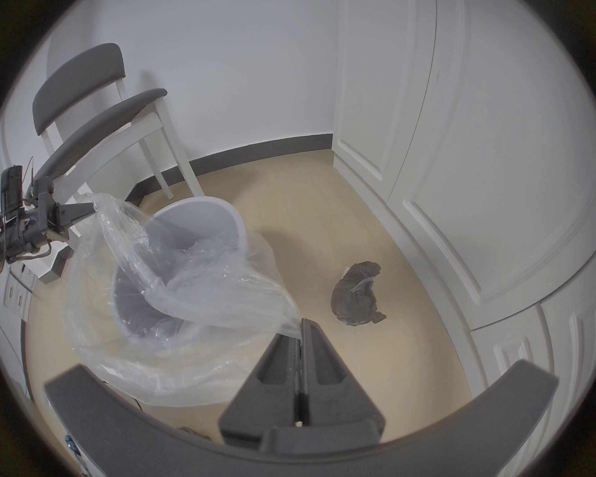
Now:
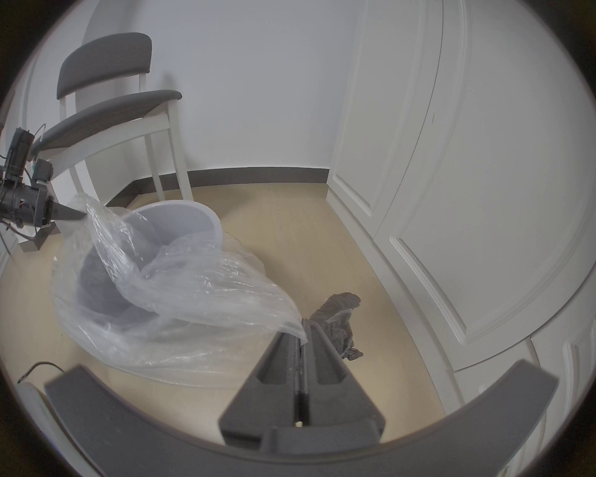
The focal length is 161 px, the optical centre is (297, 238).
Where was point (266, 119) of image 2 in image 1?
[259, 93]
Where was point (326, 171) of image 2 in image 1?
[329, 136]
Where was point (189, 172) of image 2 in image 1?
[191, 162]
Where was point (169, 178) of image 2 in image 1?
[171, 172]
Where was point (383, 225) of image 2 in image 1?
[395, 189]
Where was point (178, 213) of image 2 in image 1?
[194, 211]
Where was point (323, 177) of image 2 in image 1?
[327, 142]
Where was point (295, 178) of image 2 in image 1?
[298, 148]
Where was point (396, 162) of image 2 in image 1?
[403, 124]
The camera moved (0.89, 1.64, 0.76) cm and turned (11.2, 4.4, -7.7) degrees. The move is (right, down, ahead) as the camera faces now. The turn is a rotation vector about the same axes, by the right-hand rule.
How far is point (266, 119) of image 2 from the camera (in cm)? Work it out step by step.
In image 1: (259, 93)
Lens distortion: too large to triangulate
Depth ≈ 64.2 cm
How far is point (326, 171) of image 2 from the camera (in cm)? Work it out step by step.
In image 1: (329, 136)
Lens distortion: too large to triangulate
Depth ≈ 89.1 cm
